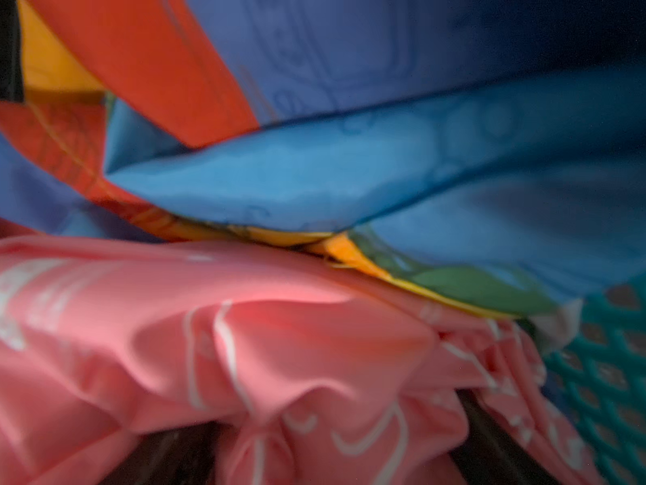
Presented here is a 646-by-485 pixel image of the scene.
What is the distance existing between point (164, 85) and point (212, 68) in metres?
0.012

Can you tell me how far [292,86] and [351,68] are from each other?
12 millimetres

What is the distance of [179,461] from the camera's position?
0.071 meters

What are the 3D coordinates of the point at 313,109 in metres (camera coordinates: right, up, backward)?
(-0.002, 0.026, -0.057)

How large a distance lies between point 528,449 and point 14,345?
13.9 cm

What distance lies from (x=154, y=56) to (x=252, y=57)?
0.82 inches

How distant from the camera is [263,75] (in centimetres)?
5.3

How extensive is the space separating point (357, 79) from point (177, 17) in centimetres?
3.5

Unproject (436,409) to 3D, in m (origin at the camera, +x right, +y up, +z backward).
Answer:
(0.030, -0.041, -0.072)

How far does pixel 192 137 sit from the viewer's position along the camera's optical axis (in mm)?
65

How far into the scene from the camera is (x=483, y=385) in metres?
0.076

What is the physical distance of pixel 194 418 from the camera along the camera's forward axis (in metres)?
0.070

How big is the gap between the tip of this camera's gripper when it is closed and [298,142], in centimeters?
7.9

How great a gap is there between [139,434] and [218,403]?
2.1 centimetres

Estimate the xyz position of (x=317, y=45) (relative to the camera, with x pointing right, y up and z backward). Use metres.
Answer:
(-0.001, 0.034, -0.049)

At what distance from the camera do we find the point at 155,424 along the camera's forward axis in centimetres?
6.9

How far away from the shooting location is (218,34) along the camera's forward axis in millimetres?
50

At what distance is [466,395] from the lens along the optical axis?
0.079 m

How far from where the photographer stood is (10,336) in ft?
0.228
